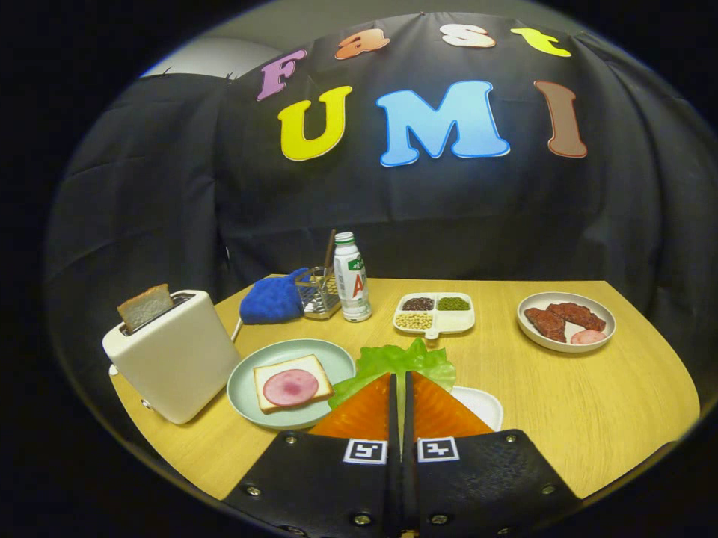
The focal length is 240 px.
From where the picture was taken, the pink ham slice at pixel (291, 387) is about 29.8 cm away.
When the green plate at pixel (333, 357) and the white tray at pixel (483, 403) are compared by camera distance, the farther is the green plate.
The point at (351, 288) sits deeper in the scene than the point at (499, 366), by 20.1 cm.
In terms of distance to the camera, between the point at (587, 379) and the point at (516, 334) the larger belongs to the point at (516, 334).
Straight-line distance, the pink ham slice at pixel (291, 387) to the white tray at pixel (483, 403): 25.5 cm.
